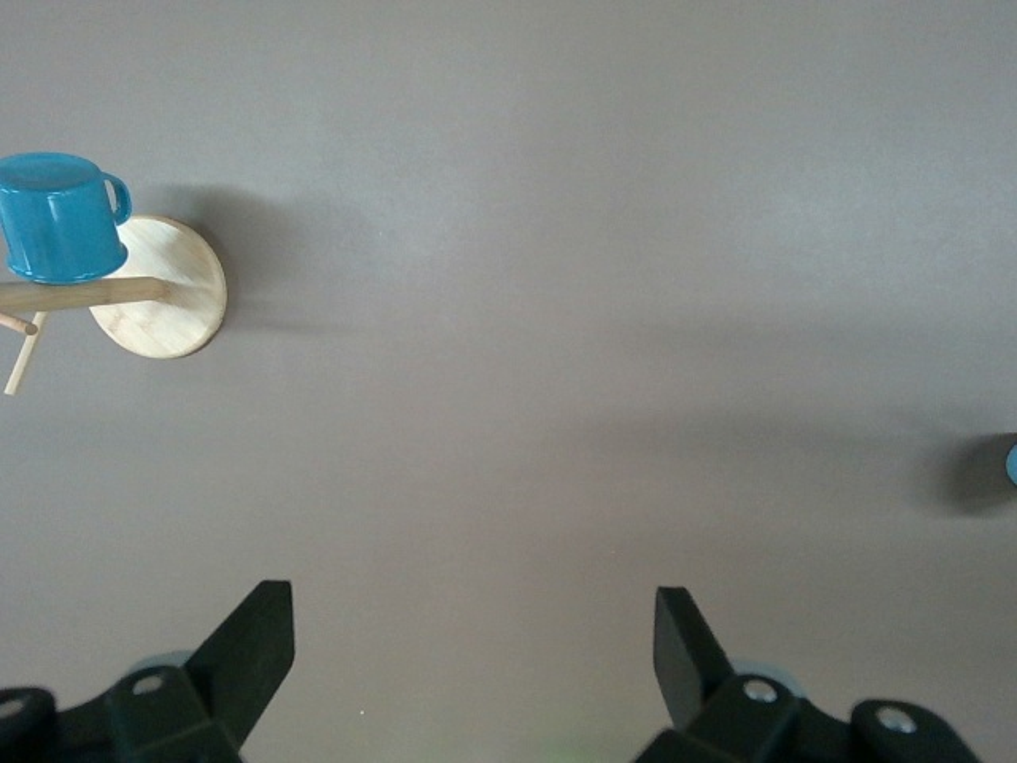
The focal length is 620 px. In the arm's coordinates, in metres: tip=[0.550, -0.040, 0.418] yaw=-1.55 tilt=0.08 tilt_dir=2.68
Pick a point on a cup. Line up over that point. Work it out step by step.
Cup: pixel (61, 218)
Going straight down, the gripper lands at: (518, 385)
Error right in the picture: about -0.303 m
Error up in the picture: about 0.141 m
Picture right, in the arm's axes = (cos(yaw), sin(yaw)) = (cos(-1.55), sin(-1.55)) = (0.021, -1.000)
Picture up, in the arm's axes = (-sin(yaw), cos(yaw)) = (1.000, 0.021)
Move = error right * picture right + error up * picture up = -0.303 * (0.021, -1.000) + 0.141 * (1.000, 0.021) = (0.135, 0.306) m
Goal = tip + move = (0.550, -0.040) + (0.135, 0.306) = (0.685, 0.266) m
Distance to move = sqrt(0.135^2 + 0.306^2) = 0.334 m
Lined up before the move (within 0.02 m)? 0.334 >= 0.02, so no
